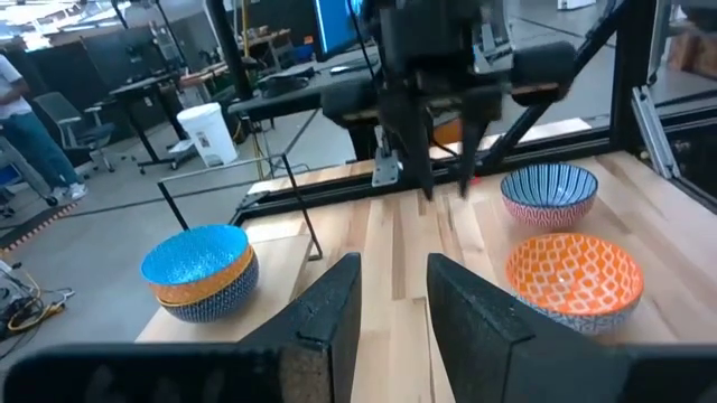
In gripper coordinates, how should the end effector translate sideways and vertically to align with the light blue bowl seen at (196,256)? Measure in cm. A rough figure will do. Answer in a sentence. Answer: Move the gripper 21 centimeters to the left and 15 centimeters down.
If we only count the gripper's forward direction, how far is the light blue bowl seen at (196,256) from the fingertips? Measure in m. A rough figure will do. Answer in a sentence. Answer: Along where the gripper points, the separation between its tips and the light blue bowl seen at (196,256) is 0.29 meters.
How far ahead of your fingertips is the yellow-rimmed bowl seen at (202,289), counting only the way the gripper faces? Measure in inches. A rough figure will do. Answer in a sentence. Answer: Along the tool axis, the yellow-rimmed bowl seen at (202,289) sits beyond the tool tip by 9 inches.
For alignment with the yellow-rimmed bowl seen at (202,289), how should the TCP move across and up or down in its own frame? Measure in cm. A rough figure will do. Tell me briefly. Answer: Shift 18 centimeters to the left and 16 centimeters down.
